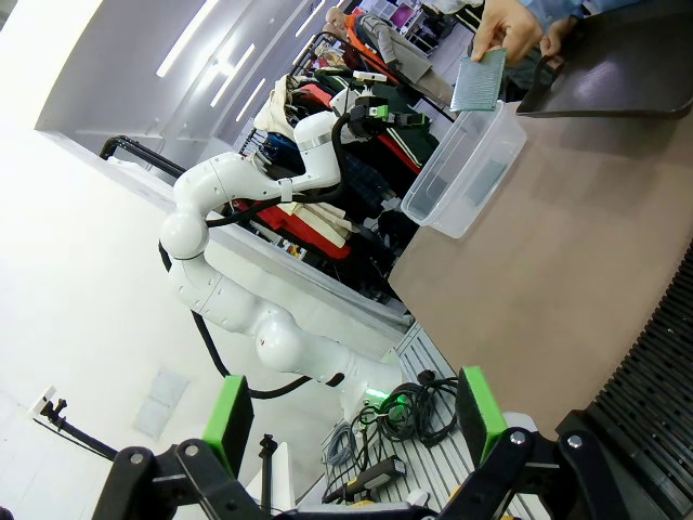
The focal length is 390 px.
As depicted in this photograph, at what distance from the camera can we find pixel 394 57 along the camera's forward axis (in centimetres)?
288.7

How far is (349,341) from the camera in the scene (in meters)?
2.135

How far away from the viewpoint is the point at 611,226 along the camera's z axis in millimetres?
468

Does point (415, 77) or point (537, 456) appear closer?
point (537, 456)

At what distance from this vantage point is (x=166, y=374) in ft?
6.693

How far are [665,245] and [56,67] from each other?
2.415 meters

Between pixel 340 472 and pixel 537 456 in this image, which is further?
pixel 340 472

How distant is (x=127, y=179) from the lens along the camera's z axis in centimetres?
180.5

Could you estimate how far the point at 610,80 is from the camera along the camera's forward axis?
0.465 metres

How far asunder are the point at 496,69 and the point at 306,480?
258.2 cm

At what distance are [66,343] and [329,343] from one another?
6.202 feet

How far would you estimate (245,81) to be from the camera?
5911mm

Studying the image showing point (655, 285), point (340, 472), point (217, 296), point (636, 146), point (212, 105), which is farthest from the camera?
point (212, 105)

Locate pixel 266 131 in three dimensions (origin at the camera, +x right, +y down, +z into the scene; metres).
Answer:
(-0.427, -0.728, 1.958)

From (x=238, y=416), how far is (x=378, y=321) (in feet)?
7.105

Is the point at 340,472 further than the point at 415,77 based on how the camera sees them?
No

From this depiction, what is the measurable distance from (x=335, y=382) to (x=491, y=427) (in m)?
0.851

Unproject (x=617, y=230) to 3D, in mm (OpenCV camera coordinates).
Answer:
(377, -54, 454)

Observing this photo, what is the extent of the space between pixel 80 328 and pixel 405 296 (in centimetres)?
193.8

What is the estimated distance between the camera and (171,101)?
3.488 m

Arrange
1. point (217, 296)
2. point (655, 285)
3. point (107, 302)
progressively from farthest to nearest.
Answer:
1. point (107, 302)
2. point (217, 296)
3. point (655, 285)

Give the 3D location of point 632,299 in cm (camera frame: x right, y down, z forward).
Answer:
(34.7, 3.7, 38.6)

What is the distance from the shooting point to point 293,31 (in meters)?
6.198
